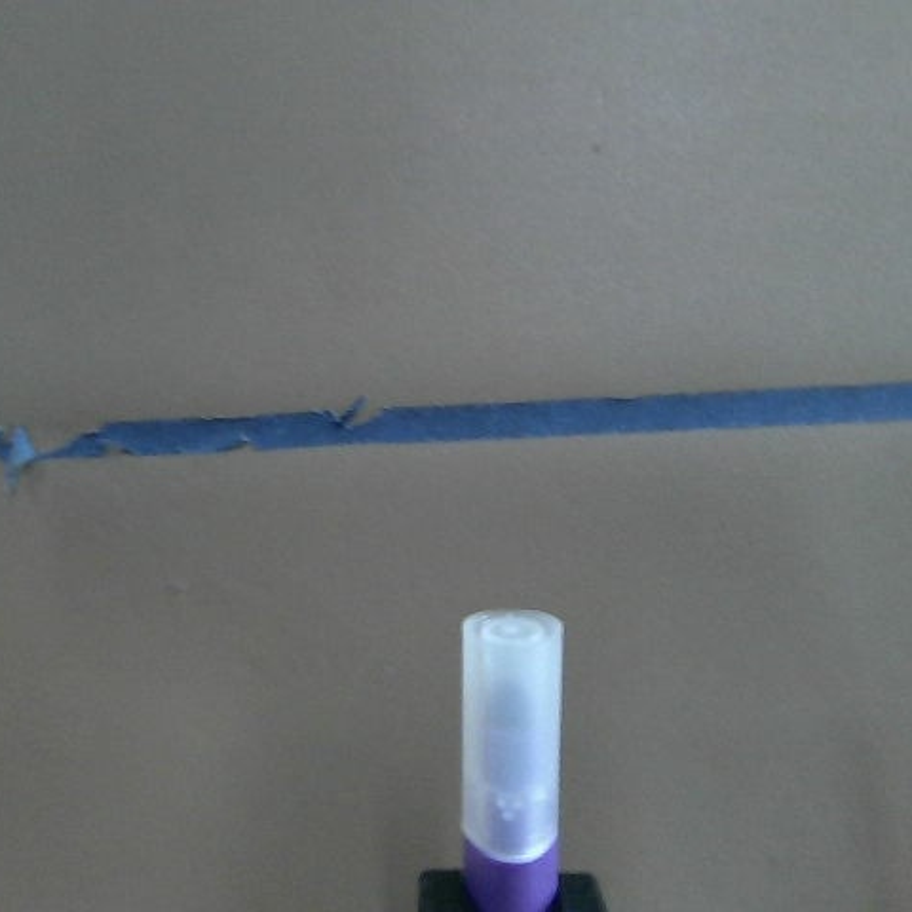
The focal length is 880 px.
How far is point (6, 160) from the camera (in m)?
0.262
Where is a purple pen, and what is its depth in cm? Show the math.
Pixel: (512, 646)
Edges: (462, 760), (557, 760)
Span in the image = 557 - 462 = 95 px
Actual span ~ 1.6 cm
Depth = focal length * actual span / span in the image = 880 * 1.6 / 95 = 14.8 cm
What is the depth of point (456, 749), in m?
0.229
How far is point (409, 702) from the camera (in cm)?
23.2
